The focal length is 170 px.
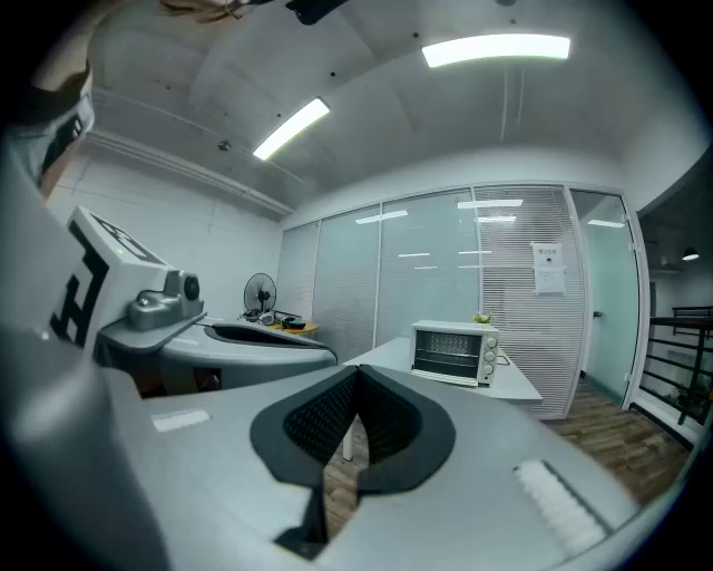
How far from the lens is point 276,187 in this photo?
9.679 feet

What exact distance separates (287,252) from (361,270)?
176.4cm

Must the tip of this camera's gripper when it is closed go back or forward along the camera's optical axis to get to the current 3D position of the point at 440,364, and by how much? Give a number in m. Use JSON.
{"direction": "forward", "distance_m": 0.638}

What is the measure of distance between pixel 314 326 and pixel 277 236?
229.9 centimetres

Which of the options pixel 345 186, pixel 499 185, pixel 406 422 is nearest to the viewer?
pixel 406 422

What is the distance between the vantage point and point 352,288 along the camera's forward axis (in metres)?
2.18

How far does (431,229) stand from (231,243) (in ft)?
10.58

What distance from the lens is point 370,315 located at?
199.8cm

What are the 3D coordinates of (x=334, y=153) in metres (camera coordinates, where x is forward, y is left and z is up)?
(2.475, 0.404, 2.247)

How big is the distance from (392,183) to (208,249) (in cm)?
309.5

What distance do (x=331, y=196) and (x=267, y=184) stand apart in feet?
4.66

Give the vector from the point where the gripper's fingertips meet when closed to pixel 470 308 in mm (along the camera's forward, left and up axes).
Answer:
(1312, -1074, -184)

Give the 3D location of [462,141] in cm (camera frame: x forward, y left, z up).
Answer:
(152.2, -130.7, 177.8)

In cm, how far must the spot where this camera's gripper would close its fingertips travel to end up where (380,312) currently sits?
186.6

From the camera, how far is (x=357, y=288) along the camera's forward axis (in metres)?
2.15

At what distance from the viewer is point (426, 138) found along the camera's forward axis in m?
1.79

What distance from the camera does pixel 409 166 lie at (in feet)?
6.27

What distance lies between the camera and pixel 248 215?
9.351 ft

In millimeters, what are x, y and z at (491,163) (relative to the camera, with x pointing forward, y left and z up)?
(1346, -1496, 1344)

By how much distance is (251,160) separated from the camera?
229.0 cm

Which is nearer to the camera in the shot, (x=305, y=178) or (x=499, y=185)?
(x=499, y=185)

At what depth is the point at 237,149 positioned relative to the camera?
1.66 m

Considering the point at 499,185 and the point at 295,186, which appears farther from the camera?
the point at 295,186

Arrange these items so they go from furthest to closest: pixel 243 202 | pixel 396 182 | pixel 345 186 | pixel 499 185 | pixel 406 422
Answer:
pixel 243 202 → pixel 345 186 → pixel 396 182 → pixel 499 185 → pixel 406 422

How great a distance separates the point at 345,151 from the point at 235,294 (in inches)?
125.03

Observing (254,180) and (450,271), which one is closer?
(450,271)

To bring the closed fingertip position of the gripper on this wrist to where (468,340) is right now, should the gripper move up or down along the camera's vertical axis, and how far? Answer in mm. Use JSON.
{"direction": "down", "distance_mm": 286}
